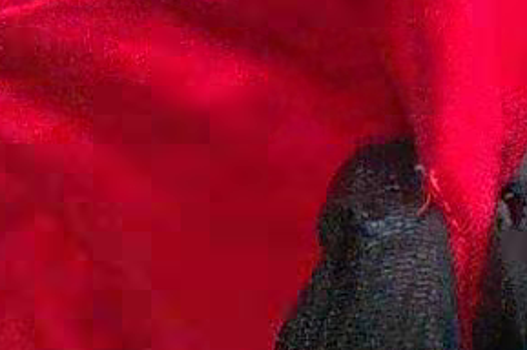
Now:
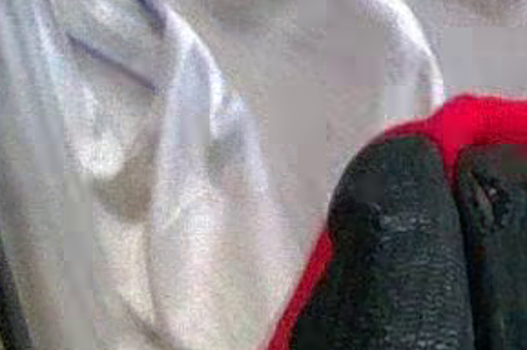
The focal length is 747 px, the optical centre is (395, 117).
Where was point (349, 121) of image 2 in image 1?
out of view
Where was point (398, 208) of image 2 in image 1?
on the gripper
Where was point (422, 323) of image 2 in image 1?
on the gripper
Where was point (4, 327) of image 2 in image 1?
hidden
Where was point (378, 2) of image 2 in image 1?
out of view
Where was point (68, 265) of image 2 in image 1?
hidden
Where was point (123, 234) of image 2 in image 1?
hidden
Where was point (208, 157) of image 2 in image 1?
out of view
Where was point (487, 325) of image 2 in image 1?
on the gripper
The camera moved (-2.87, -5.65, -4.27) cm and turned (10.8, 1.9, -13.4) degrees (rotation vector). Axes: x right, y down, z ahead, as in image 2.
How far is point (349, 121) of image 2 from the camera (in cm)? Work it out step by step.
Match in image 1: out of view, so can't triangulate
Depth by eye ≈ 48.6 cm
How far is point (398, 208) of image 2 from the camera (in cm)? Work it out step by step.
Match in image 1: it moves with the camera, so can't triangulate
Depth by eye ≈ 7.2 cm
